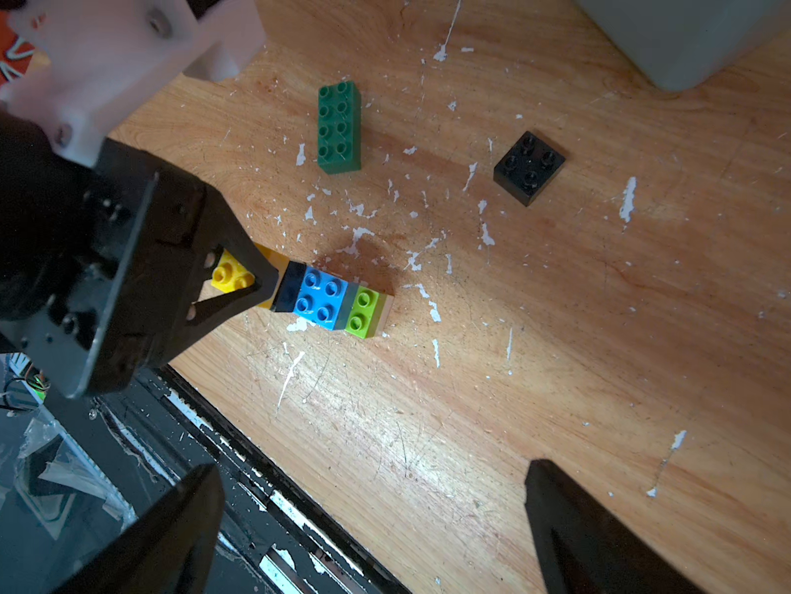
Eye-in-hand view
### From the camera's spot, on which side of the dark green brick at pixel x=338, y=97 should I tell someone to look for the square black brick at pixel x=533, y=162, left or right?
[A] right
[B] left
A

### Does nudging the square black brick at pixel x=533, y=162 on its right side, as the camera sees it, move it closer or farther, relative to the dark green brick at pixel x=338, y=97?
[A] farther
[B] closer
B

